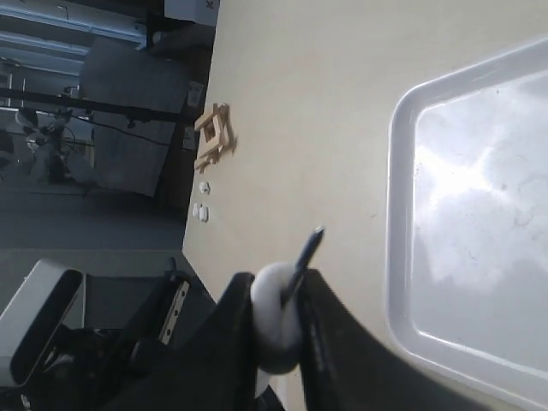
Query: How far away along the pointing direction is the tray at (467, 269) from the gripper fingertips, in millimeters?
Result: about 129 mm
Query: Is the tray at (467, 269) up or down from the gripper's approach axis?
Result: down
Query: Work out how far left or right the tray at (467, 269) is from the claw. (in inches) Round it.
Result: right 5 in
